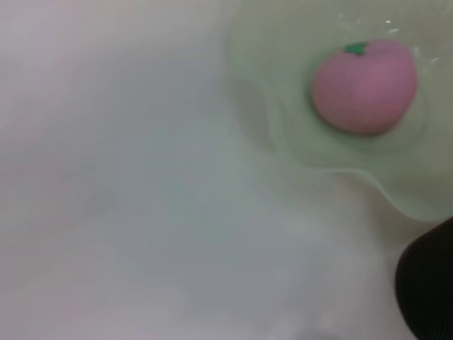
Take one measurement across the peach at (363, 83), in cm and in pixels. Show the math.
Real size ≈ 5.2 cm
Edges: (354, 54), (380, 133)
Apparent size = √((380 − 354)² + (133 − 54)²) = 83 px
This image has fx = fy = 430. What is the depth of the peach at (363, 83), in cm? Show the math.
Depth = focal length × real size / apparent size = 430 × 5.2 / 83 = 26.9 cm
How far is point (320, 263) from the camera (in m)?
0.254
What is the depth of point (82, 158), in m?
0.267
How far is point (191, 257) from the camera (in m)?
0.247
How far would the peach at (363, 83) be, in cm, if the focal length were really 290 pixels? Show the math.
Depth = focal length × real size / apparent size = 290 × 5.2 / 83 = 18.2 cm
